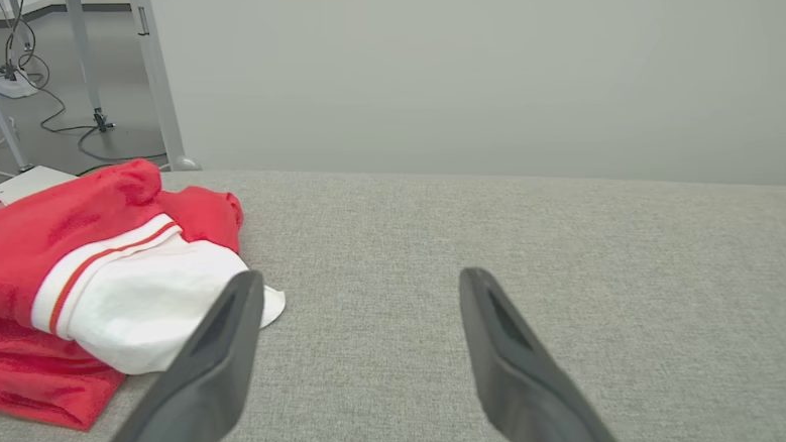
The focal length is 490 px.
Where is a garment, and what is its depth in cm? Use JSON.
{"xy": [94, 266], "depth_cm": 22.3}
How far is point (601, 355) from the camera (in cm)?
25.1
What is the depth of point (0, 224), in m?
0.238
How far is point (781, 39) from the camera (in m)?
0.502
